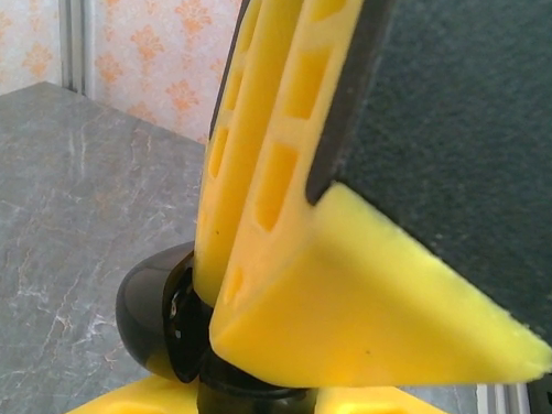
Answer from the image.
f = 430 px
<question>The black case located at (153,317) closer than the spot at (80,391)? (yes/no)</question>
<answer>yes</answer>
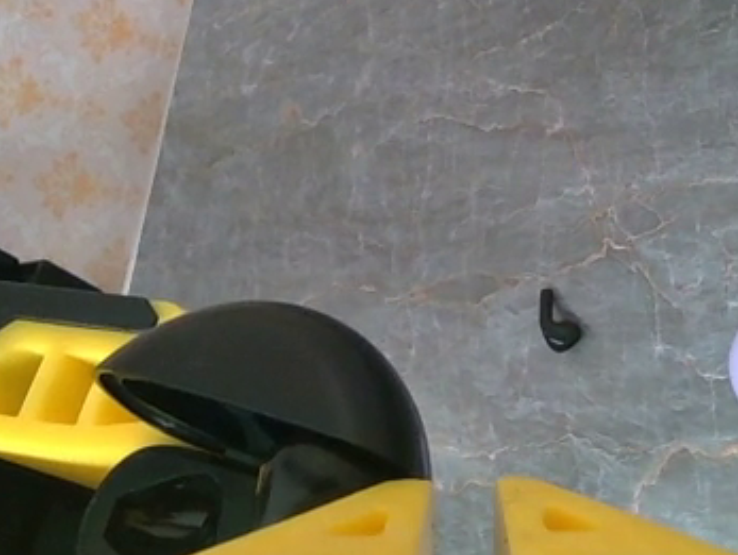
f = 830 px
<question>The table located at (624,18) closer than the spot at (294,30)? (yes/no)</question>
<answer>yes</answer>
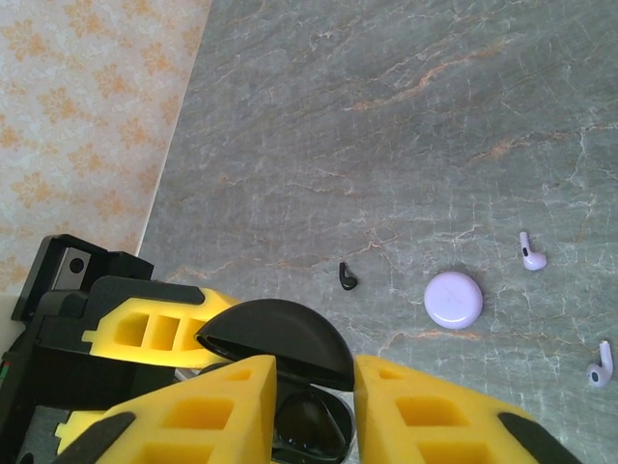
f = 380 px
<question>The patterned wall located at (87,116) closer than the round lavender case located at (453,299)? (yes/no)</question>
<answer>no</answer>
